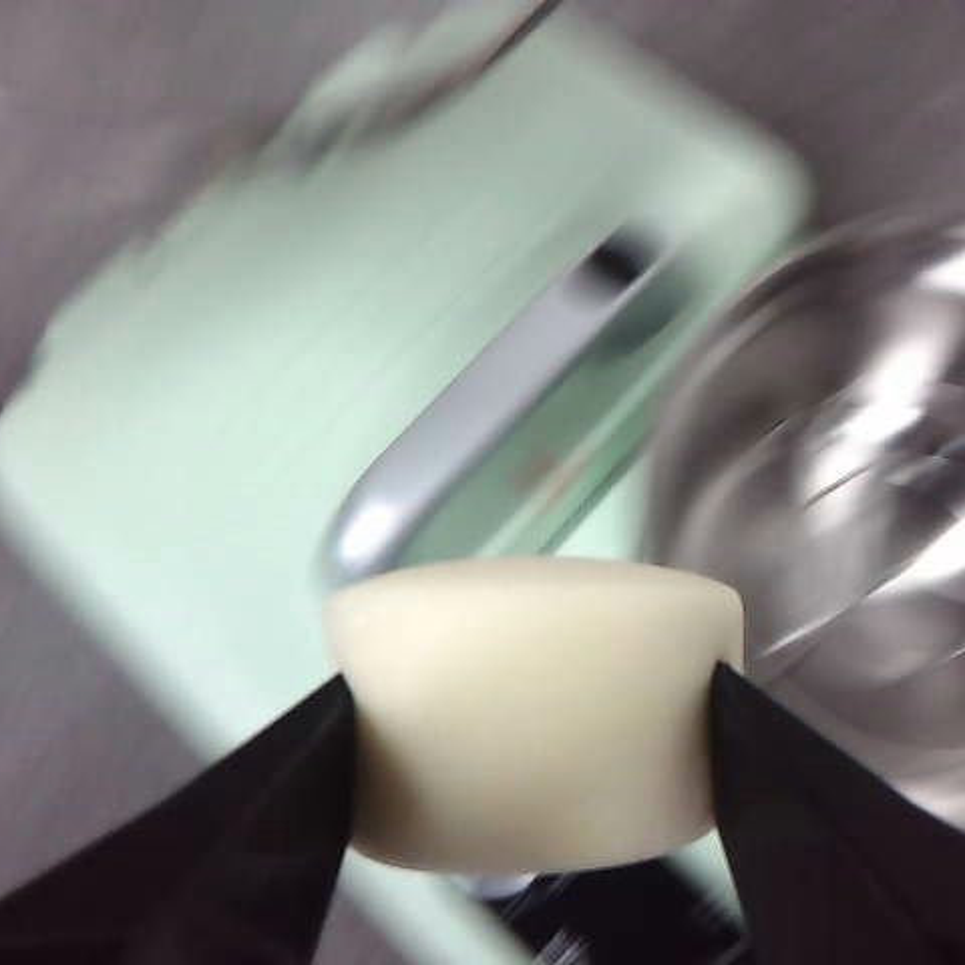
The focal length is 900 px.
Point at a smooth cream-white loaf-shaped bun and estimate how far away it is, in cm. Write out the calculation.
Position in the image: (529, 692)
Edge pixels: (361, 722), (706, 706)
Size in the image = √((706 − 361)² + (722 − 706)²) = 345 px
True size ≈ 4.2 cm
Depth = focal length × true size / size in the image = 900 × 4.2 / 345 = 11.0 cm
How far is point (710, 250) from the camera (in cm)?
30.4
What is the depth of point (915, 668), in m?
0.252
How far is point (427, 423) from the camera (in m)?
0.245
